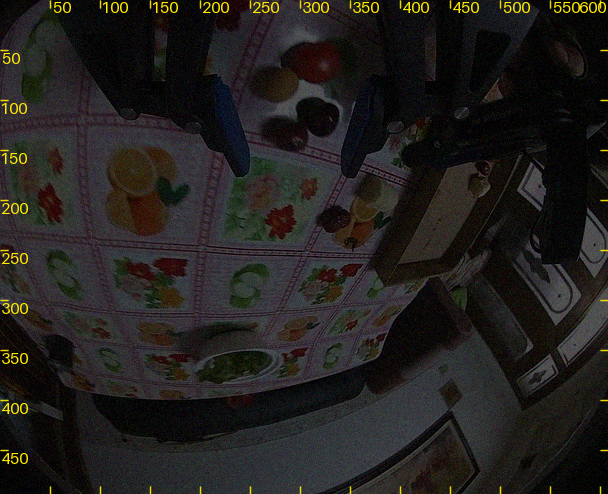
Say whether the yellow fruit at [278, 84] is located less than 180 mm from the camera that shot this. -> yes
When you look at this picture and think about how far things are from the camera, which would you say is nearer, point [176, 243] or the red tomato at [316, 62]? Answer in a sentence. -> Between point [176, 243] and the red tomato at [316, 62], the one more in the foreground is the red tomato at [316, 62].
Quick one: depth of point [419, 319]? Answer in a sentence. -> The distance between the lens and point [419, 319] is 1306 mm.
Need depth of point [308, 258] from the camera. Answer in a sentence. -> In camera coordinates, point [308, 258] has a depth of 295 mm.
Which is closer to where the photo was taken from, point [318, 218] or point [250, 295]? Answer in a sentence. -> From the camera's viewpoint, the closer of point [318, 218] and point [250, 295] is point [318, 218].
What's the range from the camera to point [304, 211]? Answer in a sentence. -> The camera is separated from point [304, 211] by 245 mm.
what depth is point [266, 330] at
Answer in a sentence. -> Point [266, 330] sits 381 mm from the camera.
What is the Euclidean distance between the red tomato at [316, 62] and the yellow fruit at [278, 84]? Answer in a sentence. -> The straight-line distance between the red tomato at [316, 62] and the yellow fruit at [278, 84] is 31 mm.
